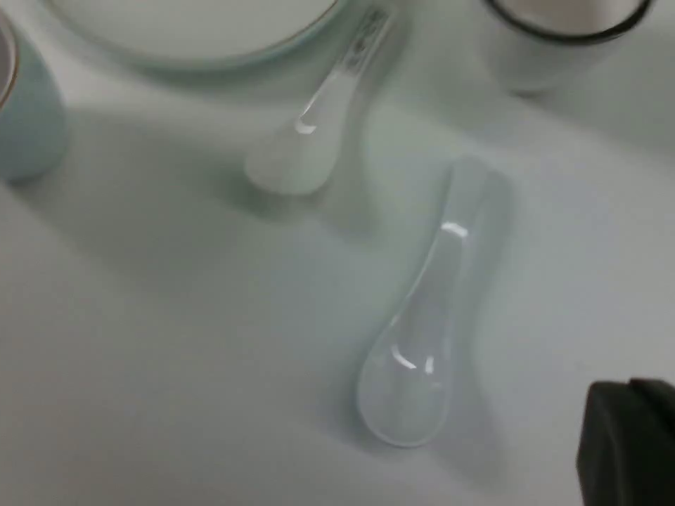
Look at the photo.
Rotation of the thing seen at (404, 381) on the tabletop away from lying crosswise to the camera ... 77 degrees
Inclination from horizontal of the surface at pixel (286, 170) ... 9 degrees
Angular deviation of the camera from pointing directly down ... 17 degrees
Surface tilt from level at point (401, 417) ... 1 degree
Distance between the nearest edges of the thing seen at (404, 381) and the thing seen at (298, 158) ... 6 centimetres
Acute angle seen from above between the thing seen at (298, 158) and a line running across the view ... 54 degrees
